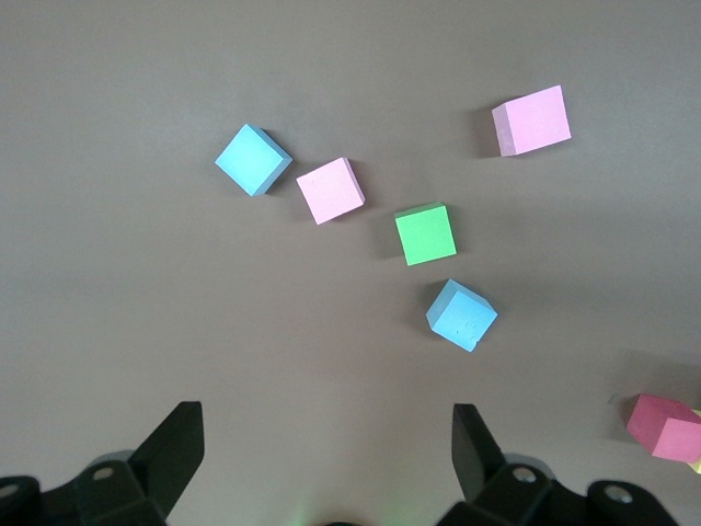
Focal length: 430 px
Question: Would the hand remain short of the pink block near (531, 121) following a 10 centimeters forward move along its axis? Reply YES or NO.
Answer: YES

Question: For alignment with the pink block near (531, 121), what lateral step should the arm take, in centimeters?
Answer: right 20.9 centimeters

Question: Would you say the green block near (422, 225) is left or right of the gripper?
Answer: right

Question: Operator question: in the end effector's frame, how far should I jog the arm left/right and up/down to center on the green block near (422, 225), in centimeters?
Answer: right 9.1 centimeters, up 8.2 centimeters

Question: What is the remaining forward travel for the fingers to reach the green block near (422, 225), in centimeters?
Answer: 34.9 centimeters

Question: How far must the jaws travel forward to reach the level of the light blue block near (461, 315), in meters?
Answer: 0.364 meters

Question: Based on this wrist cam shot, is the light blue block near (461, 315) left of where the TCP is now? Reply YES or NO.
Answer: NO

